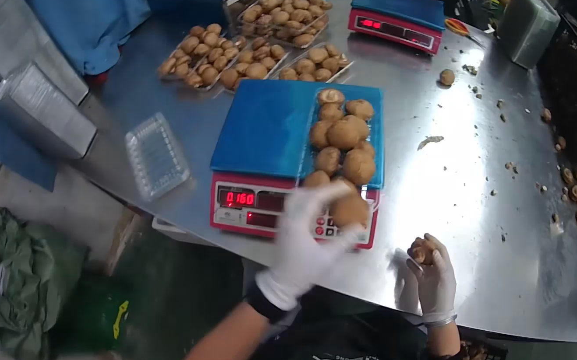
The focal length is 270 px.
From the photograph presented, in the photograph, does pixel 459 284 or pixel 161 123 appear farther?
pixel 161 123

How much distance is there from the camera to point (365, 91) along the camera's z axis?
19.07 inches

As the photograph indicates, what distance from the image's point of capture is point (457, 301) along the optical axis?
0.404 meters

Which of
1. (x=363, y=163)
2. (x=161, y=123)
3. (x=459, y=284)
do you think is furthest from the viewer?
(x=161, y=123)

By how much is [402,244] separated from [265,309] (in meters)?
0.303

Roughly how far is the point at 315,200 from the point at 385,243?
25.2 centimetres

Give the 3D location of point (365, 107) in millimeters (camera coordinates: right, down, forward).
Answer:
(131, -125, 438)

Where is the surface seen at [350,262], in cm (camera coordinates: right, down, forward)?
(11.2, 14.7, 45.9)

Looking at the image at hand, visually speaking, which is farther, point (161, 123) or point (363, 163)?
point (161, 123)

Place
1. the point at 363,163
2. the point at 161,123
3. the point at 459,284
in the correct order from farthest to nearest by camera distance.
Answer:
the point at 161,123 → the point at 459,284 → the point at 363,163

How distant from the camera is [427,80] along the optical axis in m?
0.665

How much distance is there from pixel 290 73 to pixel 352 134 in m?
0.329

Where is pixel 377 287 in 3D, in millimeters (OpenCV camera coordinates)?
(160, 192, 436)

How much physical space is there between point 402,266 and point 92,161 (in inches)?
32.82

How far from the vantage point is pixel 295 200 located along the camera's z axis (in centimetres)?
31.2

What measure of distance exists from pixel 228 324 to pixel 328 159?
27.1 centimetres

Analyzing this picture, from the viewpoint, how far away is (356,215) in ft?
0.950

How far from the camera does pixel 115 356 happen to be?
0.980 m

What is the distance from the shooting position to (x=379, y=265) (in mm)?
455

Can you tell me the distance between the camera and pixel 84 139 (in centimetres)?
63.7

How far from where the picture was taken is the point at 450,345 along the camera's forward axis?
0.296 metres

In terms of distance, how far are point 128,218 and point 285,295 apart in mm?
1403
